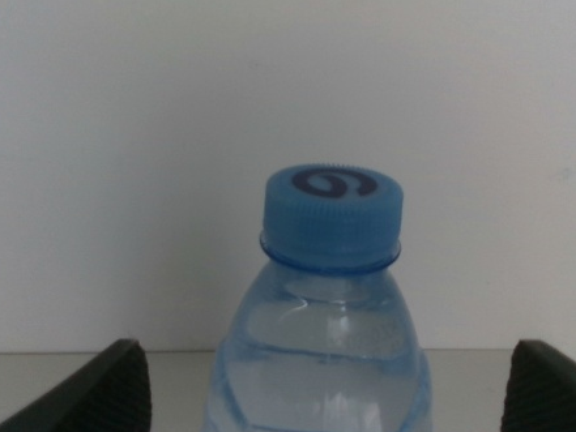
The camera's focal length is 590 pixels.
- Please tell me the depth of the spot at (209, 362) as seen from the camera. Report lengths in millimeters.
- Approx. 325 mm.
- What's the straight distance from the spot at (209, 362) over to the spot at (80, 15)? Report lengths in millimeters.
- Approx. 186 mm.
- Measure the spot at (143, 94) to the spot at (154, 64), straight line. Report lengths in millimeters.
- Approx. 15 mm.
